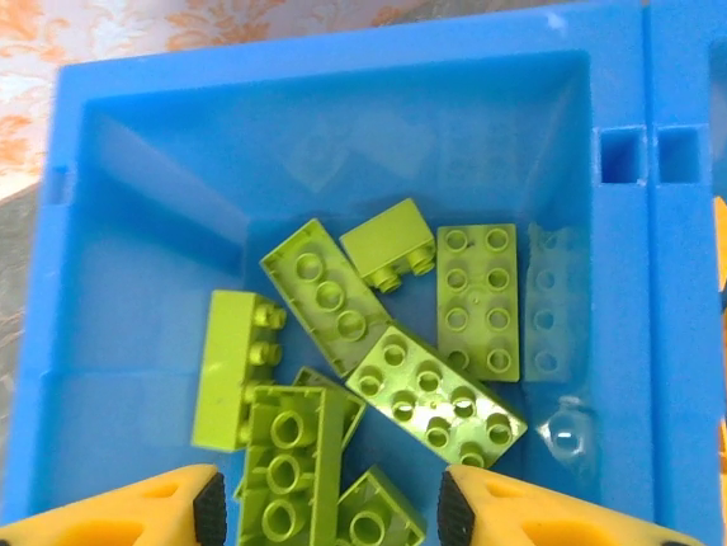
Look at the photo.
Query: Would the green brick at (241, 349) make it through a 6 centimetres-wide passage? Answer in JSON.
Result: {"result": true}
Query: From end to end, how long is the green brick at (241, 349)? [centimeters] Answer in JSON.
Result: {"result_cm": 6.3}
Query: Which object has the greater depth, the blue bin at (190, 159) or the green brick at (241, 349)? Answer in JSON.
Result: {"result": "green brick"}
